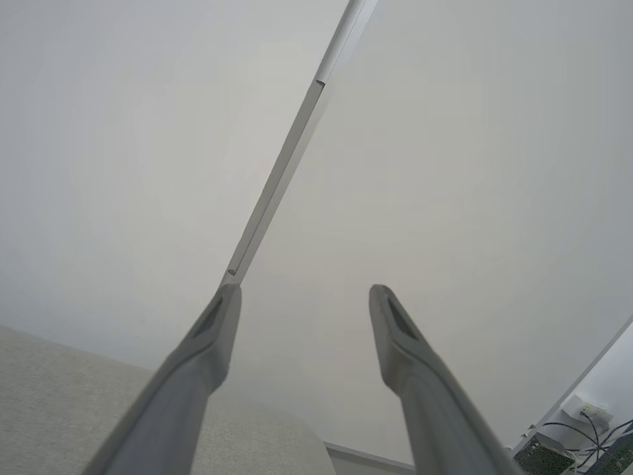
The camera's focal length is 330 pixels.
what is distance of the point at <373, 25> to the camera 48.5 centimeters
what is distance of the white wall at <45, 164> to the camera 46.0 centimeters
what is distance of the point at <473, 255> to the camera 64.6 centimeters
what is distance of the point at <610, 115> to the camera 59.2 centimeters
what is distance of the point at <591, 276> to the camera 70.9 centimeters
